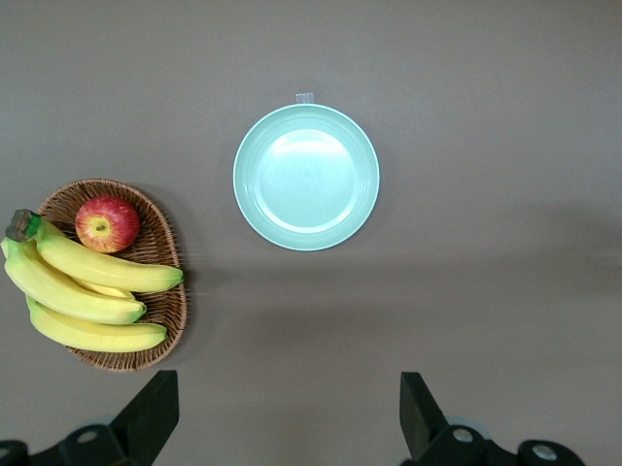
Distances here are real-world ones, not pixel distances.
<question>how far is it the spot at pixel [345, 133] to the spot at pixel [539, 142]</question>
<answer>about 27.2 cm</answer>
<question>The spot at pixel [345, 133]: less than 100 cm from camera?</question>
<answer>yes</answer>
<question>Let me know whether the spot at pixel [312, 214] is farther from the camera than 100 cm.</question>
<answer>no</answer>
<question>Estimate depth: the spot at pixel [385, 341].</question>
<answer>about 56.3 cm</answer>
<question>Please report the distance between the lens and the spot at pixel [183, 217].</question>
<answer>about 54.3 cm</answer>
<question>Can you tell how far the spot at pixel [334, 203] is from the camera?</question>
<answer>about 52.9 cm</answer>
